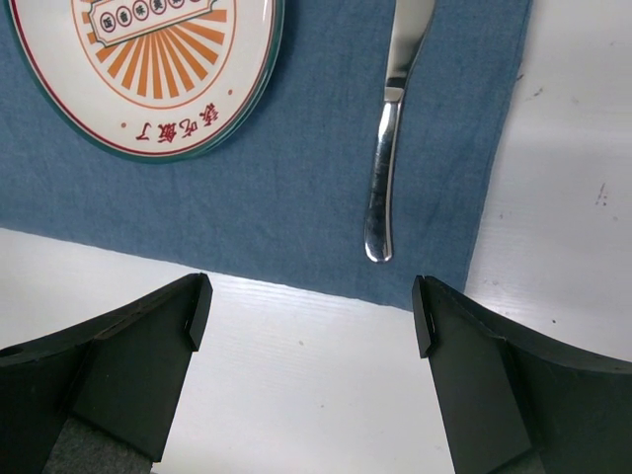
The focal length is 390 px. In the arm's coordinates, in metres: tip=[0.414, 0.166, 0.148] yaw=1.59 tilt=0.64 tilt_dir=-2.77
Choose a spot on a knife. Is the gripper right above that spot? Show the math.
Knife: at (390, 148)
Where the gripper would land: (363, 214)
Gap right in the picture ~ 0.017 m
Gap up in the picture ~ 0.045 m
Picture right, in the arm's axes = (cos(yaw), sin(yaw)) = (cos(1.59), sin(1.59)) = (-0.019, 1.000)
Picture up, in the arm's axes = (-sin(yaw), cos(yaw)) = (-1.000, -0.019)
Move = gap right * picture right + gap up * picture up = 0.017 * (-0.019, 1.000) + 0.045 * (-1.000, -0.019) = (-0.045, 0.016) m
New position = tip + move = (0.414, 0.166) + (-0.045, 0.016) = (0.369, 0.182) m
Length of the move = sqrt((-0.045)**2 + 0.016**2) = 0.048 m
Lined up (within 0.02 m)? 0.048 >= 0.02, so no
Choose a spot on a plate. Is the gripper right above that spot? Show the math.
Plate: at (148, 69)
Where the gripper would land: (363, 214)
Gap right in the picture ~ -0.153 m
Gap up in the picture ~ 0.097 m
Picture right, in the arm's axes = (cos(yaw), sin(yaw)) = (cos(1.59), sin(1.59)) = (-0.019, 1.000)
Picture up, in the arm's axes = (-sin(yaw), cos(yaw)) = (-1.000, -0.019)
Move = gap right * picture right + gap up * picture up = -0.153 * (-0.019, 1.000) + 0.097 * (-1.000, -0.019) = (-0.094, -0.155) m
New position = tip + move = (0.414, 0.166) + (-0.094, -0.155) = (0.320, 0.011) m
Length of the move = sqrt((-0.094)**2 + (-0.155)**2) = 0.181 m
Lined up (within 0.02 m)? 0.181 >= 0.02, so no
